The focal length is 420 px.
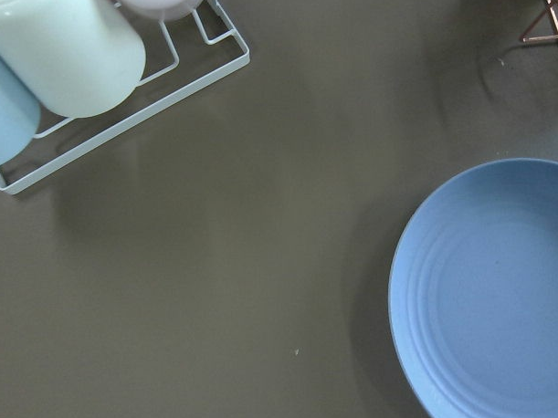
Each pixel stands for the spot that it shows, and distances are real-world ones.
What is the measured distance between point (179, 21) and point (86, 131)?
0.419ft

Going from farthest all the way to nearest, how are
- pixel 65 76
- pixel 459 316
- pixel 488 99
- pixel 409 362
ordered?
pixel 488 99
pixel 459 316
pixel 409 362
pixel 65 76

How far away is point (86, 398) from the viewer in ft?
1.012

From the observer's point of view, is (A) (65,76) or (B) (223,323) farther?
(B) (223,323)

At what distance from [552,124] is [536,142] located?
0.024 metres

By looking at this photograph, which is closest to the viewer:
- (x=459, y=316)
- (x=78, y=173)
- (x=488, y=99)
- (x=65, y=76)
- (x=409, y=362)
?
(x=65, y=76)

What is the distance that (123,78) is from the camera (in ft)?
0.858

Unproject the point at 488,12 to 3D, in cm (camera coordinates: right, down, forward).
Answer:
(19.4, -18.2, 39.1)

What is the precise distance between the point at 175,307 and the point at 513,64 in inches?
14.14

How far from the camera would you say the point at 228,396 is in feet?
1.021

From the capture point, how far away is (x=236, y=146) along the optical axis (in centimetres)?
35.6

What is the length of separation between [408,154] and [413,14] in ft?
0.450

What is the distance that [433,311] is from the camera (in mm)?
324

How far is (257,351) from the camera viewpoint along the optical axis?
0.319 m

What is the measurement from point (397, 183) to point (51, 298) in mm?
287

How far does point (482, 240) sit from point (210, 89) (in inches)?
10.17

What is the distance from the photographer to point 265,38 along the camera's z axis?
0.379 meters

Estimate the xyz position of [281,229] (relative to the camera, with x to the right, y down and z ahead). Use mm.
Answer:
(2, 16, 341)

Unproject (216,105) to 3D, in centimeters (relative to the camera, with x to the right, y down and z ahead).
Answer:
(-5.3, -8.9, 36.4)

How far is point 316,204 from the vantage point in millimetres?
346

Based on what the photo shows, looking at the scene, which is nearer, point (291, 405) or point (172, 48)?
point (291, 405)

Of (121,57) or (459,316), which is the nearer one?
(121,57)

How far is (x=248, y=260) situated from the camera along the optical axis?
33.4 cm
